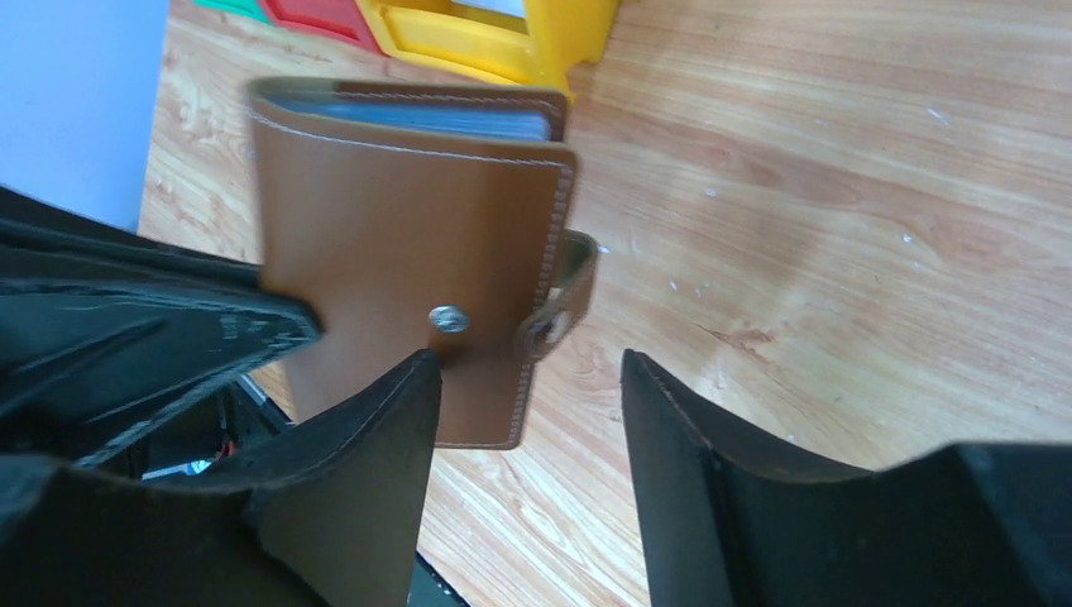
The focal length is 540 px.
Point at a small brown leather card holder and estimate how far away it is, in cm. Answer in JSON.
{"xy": [419, 176], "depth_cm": 11.8}
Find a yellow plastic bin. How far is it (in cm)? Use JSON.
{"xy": [503, 49], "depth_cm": 22.2}
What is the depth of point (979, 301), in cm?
16.8
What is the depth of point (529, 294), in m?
0.137
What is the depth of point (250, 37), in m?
0.421
